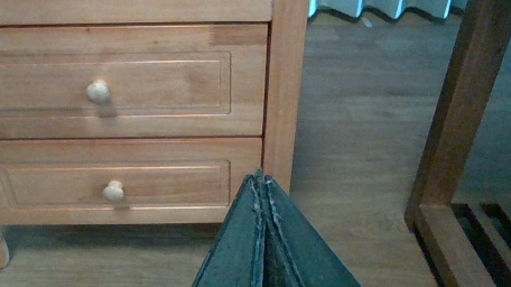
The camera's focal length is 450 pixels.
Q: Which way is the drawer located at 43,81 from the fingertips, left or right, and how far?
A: 19.6 centimetres left.
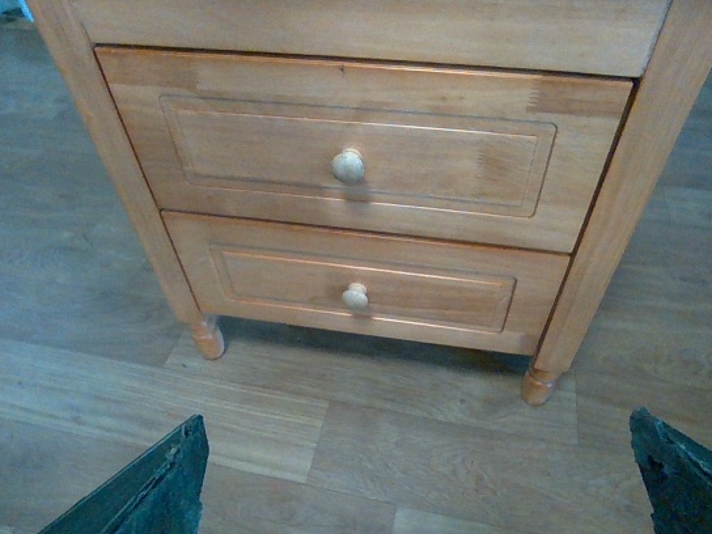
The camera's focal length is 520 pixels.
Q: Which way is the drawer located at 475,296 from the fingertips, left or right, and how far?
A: 9.7 centimetres right.
